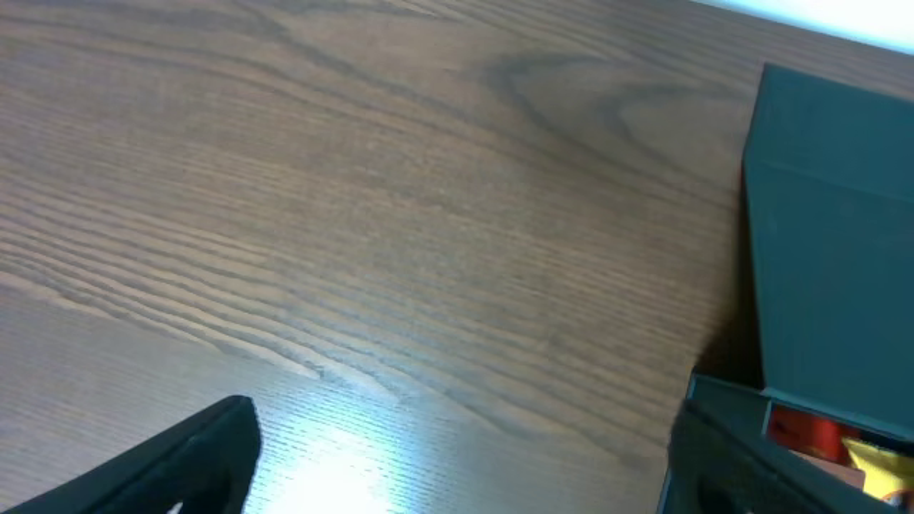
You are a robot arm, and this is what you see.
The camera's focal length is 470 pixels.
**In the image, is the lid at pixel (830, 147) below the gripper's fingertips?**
No

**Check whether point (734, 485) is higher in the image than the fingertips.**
No

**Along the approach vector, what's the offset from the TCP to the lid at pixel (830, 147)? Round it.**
Around 28 centimetres

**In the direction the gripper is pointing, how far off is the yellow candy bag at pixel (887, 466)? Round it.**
Around 13 centimetres

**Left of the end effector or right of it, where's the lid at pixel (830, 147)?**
Right

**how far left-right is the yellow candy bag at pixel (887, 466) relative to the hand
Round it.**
Right 27 centimetres

